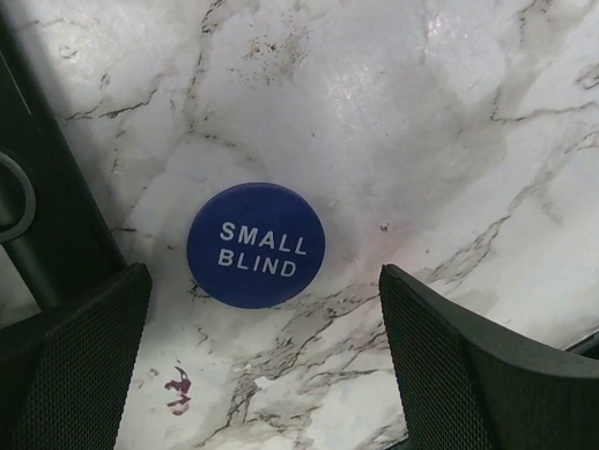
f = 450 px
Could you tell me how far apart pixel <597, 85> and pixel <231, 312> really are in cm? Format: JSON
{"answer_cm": 15.3}
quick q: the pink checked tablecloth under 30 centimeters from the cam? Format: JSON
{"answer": null}
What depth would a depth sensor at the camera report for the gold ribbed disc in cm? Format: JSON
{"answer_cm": null}
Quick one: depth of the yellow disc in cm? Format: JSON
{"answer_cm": null}
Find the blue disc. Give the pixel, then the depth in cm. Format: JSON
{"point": [254, 244], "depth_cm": 15.7}
